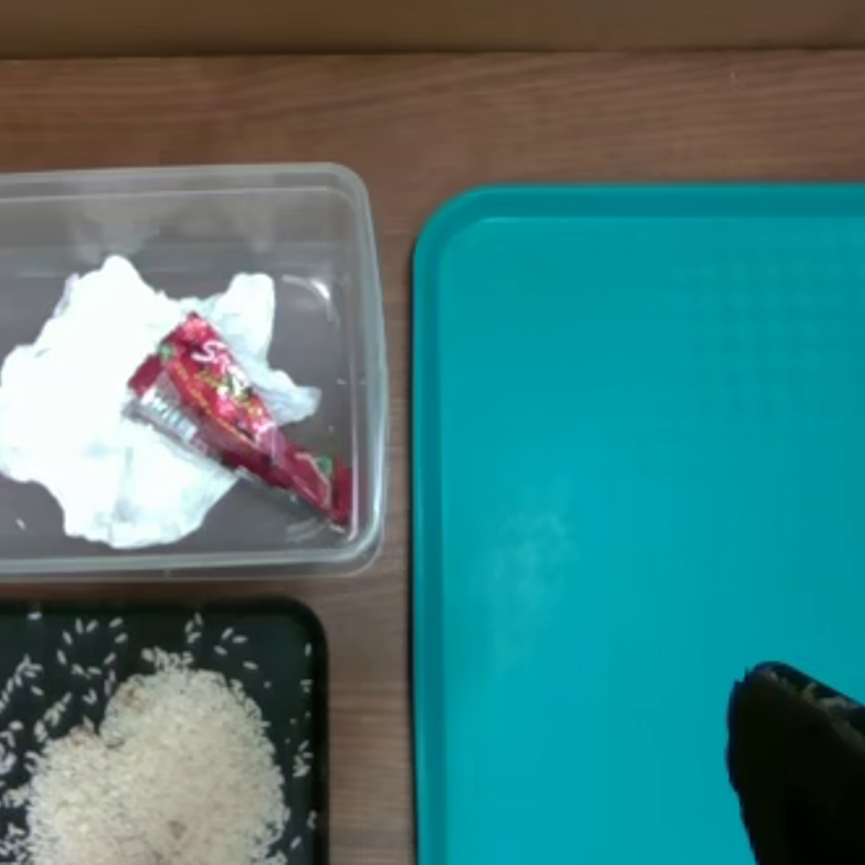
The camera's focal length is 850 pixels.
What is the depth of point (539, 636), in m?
0.446
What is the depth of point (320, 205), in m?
0.420
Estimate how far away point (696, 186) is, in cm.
48.7
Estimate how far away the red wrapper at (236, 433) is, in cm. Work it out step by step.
True size ≈ 11.7 cm
Edges: (157, 354), (314, 511)
Size in pixels = √((314 − 157)² + (511 − 354)²) = 222 px
Distance = focal length × true size ÷ size in pixels = 850 × 11.7 ÷ 222 = 44.8 cm
